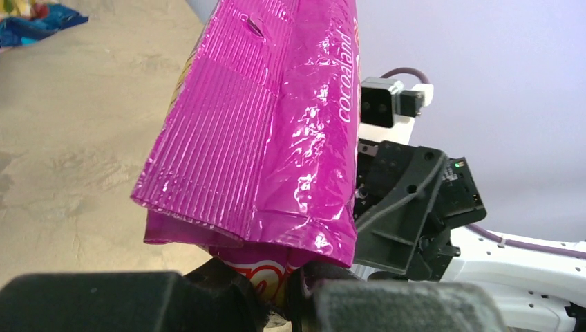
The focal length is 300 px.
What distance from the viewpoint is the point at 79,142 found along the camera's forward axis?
0.367m

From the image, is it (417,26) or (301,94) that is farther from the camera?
(417,26)

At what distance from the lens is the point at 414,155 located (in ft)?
0.791

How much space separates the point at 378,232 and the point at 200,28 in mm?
664

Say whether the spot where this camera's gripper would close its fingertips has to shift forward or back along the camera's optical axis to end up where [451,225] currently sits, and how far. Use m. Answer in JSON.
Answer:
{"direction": "forward", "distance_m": 0.166}

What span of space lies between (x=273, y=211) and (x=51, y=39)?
506 millimetres

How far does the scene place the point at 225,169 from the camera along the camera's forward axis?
76 millimetres

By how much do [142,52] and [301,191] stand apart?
558 millimetres

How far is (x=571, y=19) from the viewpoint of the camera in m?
0.459

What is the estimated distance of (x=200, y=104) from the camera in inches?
3.09

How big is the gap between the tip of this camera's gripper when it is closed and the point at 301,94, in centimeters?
7.4

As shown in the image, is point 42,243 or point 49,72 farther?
point 49,72

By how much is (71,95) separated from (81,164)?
0.103 meters

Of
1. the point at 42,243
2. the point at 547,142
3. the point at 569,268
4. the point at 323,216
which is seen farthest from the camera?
the point at 547,142

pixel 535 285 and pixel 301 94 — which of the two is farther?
pixel 535 285

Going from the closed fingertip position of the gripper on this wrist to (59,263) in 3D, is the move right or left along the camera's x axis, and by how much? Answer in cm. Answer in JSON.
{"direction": "left", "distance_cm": 23.3}

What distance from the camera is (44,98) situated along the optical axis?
0.363 meters

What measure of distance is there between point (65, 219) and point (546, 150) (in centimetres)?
75.3

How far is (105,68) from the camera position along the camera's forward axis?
446 mm

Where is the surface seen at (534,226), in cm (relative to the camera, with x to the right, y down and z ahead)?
(49.3, 12.0, 61.0)

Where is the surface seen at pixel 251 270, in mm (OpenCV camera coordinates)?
(-12, 27, 79)

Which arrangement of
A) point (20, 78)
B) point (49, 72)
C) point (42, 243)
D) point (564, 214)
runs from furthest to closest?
point (564, 214) > point (49, 72) > point (20, 78) > point (42, 243)

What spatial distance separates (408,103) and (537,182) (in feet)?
1.574

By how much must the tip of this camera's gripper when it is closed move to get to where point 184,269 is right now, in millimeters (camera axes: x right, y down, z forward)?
(-139, 106, 238)

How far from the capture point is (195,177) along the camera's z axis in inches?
2.81

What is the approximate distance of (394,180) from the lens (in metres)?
0.254

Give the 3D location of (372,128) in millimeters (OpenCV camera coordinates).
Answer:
(76, -41, 301)
